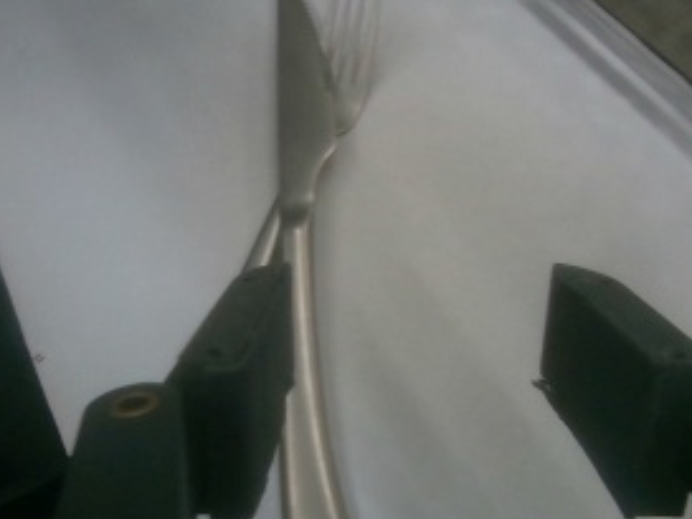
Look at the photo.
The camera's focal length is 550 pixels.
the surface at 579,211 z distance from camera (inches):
7.4
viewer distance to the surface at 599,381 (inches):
3.2
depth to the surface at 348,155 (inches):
8.0
